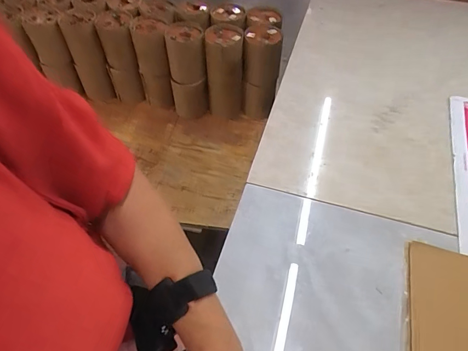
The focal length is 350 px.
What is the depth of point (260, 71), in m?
0.81
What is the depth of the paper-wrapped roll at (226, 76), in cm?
85.3
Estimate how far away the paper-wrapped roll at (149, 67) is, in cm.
87.5
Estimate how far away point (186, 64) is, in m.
0.82
